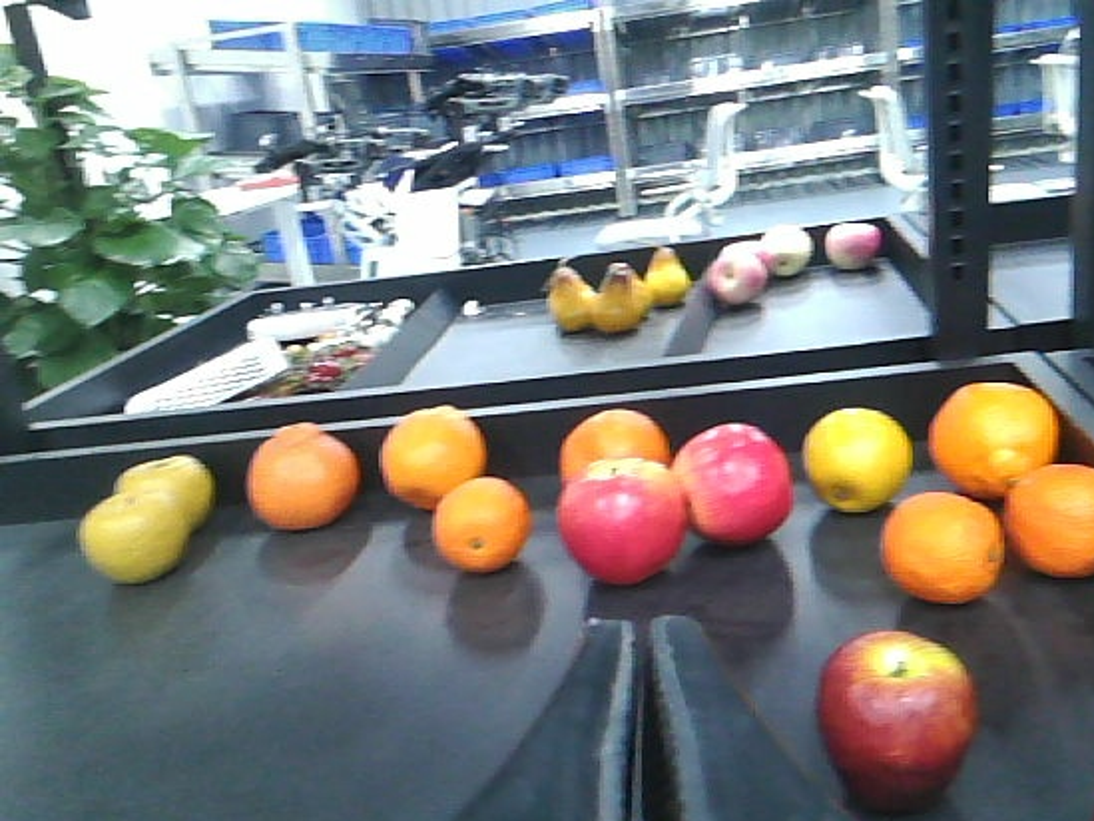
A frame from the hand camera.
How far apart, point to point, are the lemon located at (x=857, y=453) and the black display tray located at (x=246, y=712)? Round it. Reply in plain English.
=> Just about 48cm.
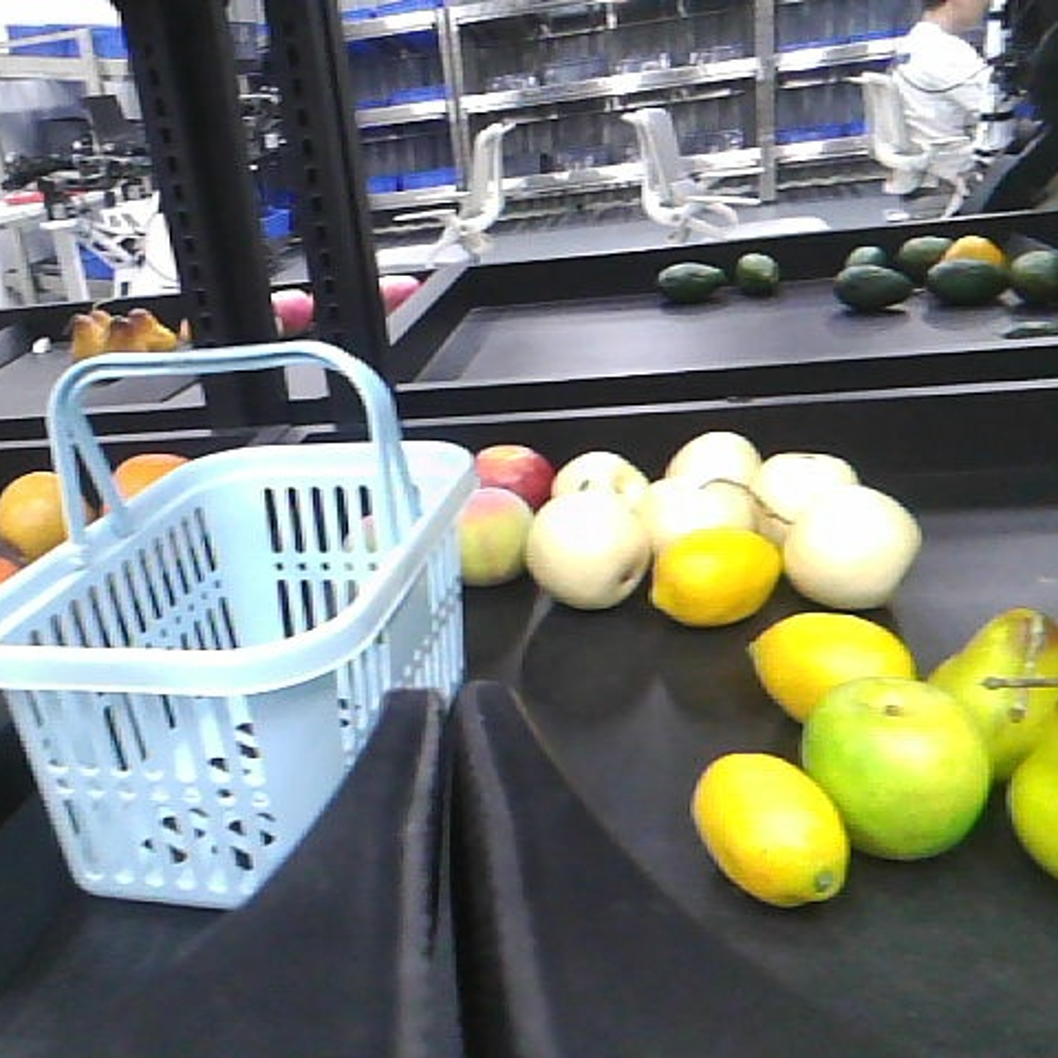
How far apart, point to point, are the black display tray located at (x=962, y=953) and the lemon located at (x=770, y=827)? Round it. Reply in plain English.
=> Just about 9cm.
